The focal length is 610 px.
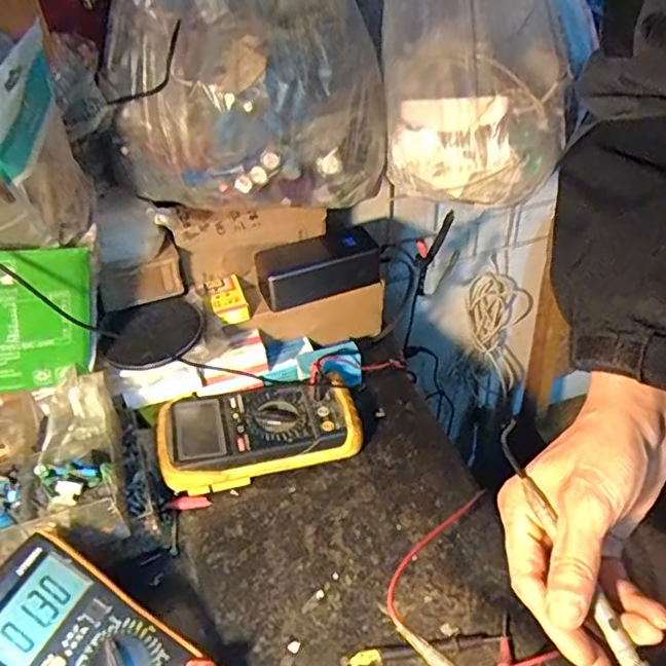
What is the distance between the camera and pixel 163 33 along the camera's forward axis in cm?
42.9

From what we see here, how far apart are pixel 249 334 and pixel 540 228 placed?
0.502 meters

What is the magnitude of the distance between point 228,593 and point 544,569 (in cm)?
27.4

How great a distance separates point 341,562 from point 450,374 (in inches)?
22.30

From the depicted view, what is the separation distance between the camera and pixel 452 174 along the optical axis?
0.505 m

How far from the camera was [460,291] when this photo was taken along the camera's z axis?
0.923 metres

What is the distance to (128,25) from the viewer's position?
47.2 cm

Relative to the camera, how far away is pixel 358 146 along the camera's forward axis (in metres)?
0.493

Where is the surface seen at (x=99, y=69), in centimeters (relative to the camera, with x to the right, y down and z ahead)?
(-19.6, -22.1, 50.8)

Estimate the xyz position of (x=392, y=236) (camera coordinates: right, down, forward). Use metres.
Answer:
(0.078, -0.128, 0.806)

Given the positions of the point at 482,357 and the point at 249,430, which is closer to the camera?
the point at 249,430

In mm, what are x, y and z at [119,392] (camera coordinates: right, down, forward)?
(-201, 56, 571)

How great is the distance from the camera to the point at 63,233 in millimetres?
457

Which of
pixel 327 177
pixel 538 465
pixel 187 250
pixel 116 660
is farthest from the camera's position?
pixel 187 250

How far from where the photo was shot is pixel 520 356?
3.416 feet

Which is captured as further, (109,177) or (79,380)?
(109,177)

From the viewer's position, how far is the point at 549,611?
0.310 m

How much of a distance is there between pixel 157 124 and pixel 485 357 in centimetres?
69.8

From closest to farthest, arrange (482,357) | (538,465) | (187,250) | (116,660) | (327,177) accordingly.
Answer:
(538,465) < (116,660) < (327,177) < (187,250) < (482,357)

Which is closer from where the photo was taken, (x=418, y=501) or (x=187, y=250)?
(x=418, y=501)

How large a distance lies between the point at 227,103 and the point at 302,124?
58mm

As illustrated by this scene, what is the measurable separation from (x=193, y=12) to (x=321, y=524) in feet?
1.393

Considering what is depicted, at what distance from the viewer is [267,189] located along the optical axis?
500 mm
